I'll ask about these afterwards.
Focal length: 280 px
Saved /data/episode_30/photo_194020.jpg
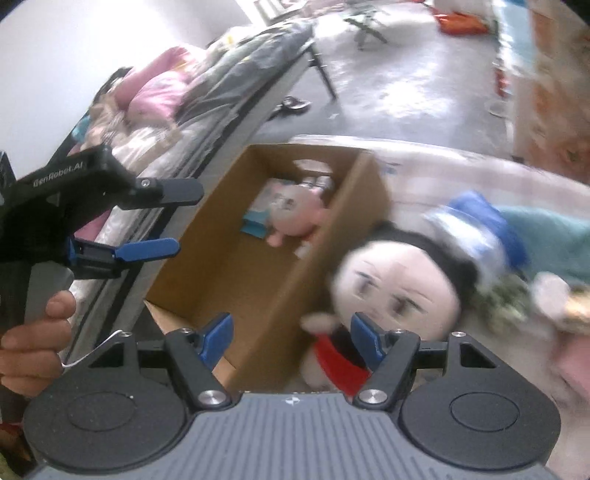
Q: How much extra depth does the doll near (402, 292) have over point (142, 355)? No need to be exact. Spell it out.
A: Six inches
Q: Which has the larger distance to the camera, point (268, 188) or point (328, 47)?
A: Point (328, 47)
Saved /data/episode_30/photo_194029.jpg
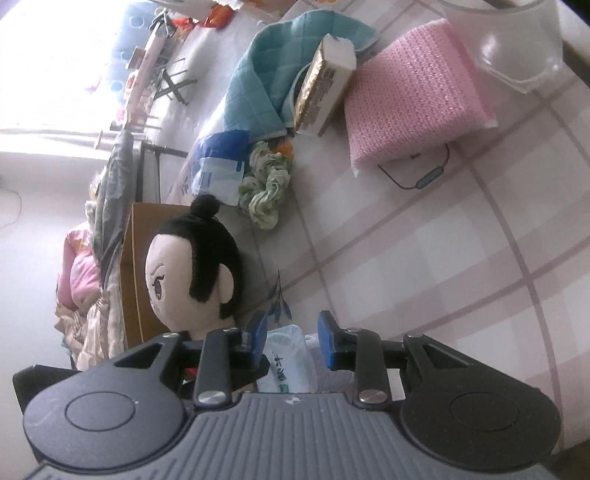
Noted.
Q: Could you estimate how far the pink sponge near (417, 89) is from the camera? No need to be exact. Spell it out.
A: Five inches
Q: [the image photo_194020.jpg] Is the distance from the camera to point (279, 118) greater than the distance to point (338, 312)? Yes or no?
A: Yes
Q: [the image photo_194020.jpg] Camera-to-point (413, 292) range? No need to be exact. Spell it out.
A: Nine inches
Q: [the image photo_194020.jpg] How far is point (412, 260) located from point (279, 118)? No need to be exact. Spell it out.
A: Sixty inches
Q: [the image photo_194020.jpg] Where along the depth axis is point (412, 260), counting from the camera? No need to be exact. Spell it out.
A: Ten inches
